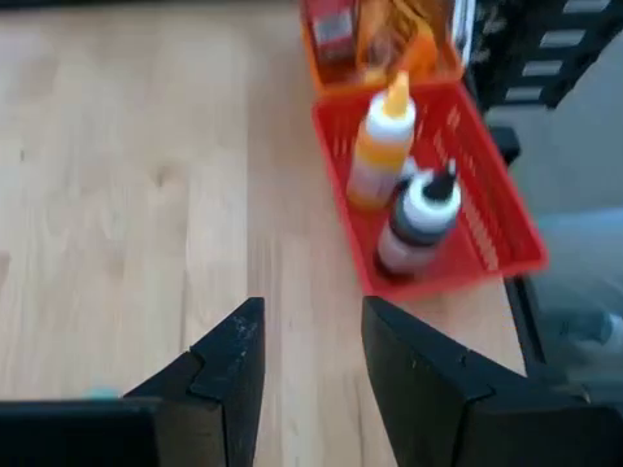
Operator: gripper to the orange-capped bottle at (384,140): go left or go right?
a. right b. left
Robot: a
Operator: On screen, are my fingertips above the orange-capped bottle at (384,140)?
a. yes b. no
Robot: b
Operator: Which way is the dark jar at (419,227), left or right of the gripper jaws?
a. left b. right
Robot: b
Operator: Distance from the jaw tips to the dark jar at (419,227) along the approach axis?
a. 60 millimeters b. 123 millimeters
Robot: b
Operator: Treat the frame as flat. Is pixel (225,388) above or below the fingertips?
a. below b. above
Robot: a
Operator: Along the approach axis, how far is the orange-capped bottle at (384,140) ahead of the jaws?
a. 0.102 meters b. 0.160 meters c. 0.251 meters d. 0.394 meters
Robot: b
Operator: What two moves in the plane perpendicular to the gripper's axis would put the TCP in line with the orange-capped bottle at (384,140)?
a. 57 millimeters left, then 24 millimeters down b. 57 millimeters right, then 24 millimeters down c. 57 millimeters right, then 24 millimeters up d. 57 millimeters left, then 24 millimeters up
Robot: c
